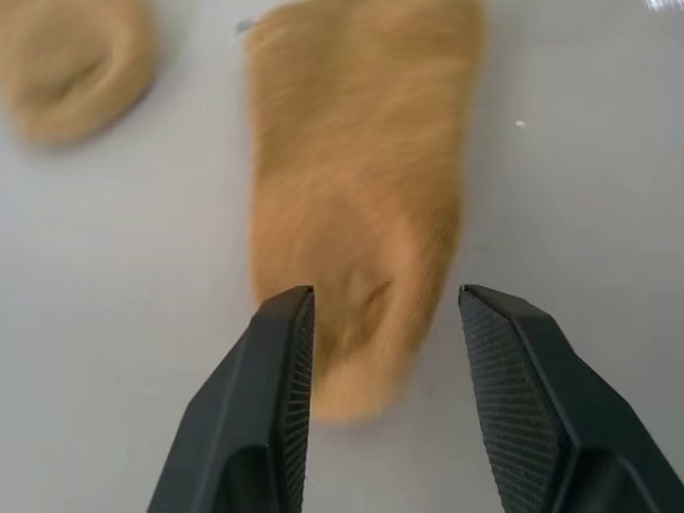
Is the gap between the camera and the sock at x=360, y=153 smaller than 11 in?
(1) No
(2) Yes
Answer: 2
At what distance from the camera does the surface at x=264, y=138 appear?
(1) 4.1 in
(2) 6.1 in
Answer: 2
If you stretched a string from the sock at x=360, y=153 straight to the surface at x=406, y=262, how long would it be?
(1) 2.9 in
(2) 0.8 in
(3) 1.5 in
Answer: 3
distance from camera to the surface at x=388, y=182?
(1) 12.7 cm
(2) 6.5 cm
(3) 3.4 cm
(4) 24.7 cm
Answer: 1
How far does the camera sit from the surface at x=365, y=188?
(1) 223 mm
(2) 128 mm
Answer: 2
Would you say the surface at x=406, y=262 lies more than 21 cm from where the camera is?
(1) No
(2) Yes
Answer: 1
